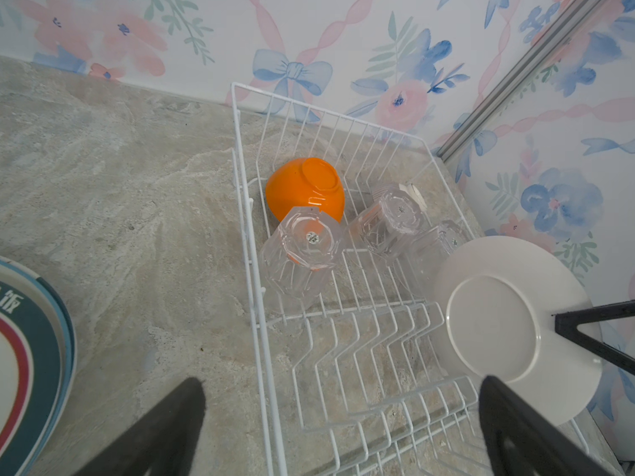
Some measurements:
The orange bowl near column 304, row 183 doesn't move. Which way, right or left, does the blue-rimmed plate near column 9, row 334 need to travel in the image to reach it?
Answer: right
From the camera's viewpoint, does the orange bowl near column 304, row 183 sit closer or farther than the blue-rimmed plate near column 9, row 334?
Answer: farther
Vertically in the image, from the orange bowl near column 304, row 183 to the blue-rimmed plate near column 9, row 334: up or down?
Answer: down
